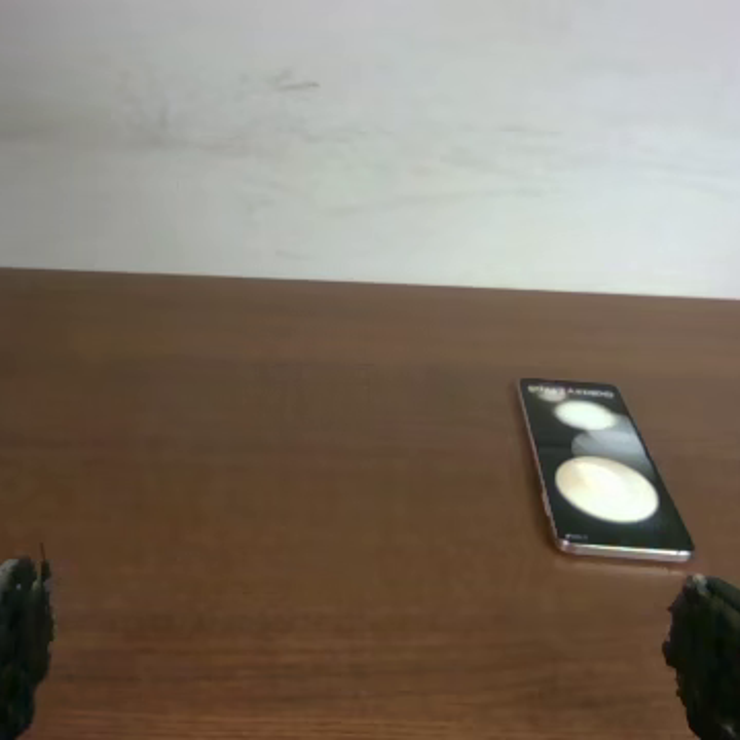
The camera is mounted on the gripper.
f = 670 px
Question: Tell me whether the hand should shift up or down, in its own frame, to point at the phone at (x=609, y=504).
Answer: down

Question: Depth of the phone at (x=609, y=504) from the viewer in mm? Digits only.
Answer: 368

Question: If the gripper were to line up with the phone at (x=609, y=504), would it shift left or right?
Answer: right

